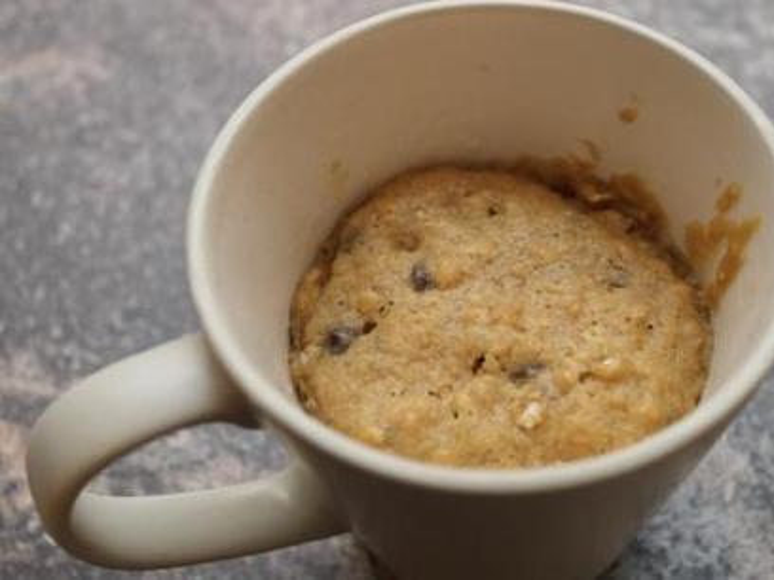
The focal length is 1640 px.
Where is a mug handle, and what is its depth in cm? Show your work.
Location: (179, 514)
Edge pixels: (35, 427), (342, 529)
Span in pixels = √((342 − 35)² + (529 − 427)²) = 324 px
Actual span ≈ 5.3 cm
Depth = focal length × actual span ÷ span in pixels = 1640 × 5.3 ÷ 324 = 26.8 cm
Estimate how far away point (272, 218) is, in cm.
29.6
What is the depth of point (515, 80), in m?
0.313
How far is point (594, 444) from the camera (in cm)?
27.6
